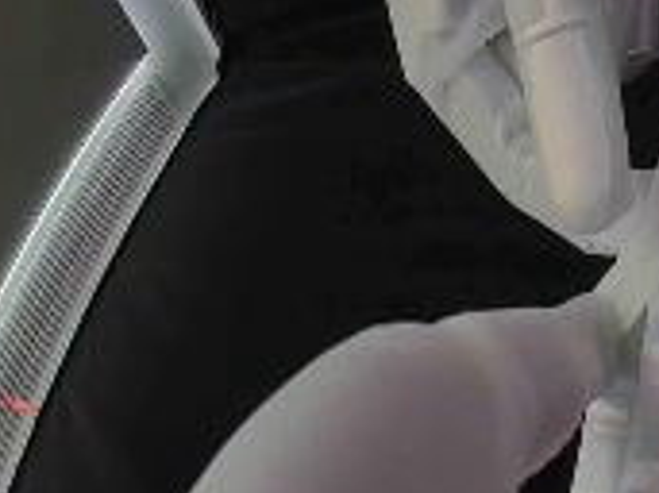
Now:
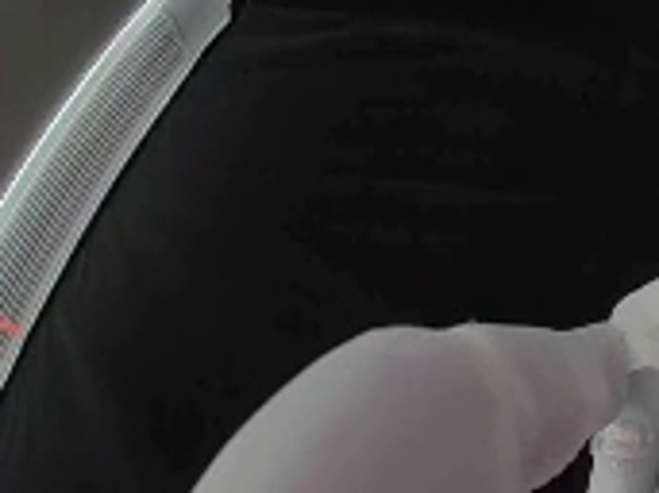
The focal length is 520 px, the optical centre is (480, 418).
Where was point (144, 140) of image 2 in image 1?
[143, 208]
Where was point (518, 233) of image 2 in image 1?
[516, 262]
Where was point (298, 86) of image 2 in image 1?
[289, 138]
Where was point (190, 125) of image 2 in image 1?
[186, 188]
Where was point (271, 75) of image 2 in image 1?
[262, 130]
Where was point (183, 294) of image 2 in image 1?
[188, 358]
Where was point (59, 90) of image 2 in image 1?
[55, 167]
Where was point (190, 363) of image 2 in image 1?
[199, 427]
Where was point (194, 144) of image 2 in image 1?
[191, 207]
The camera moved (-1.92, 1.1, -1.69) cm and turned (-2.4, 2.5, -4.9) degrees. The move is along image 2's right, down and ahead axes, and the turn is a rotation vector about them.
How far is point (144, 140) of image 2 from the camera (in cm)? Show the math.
Match in image 1: (143, 208)
Lens distortion: too large to triangulate
Depth by eye ≈ 115.1 cm
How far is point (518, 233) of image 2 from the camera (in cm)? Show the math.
Match in image 1: (516, 262)
Lens distortion: too large to triangulate
Depth by eye ≈ 79.2 cm
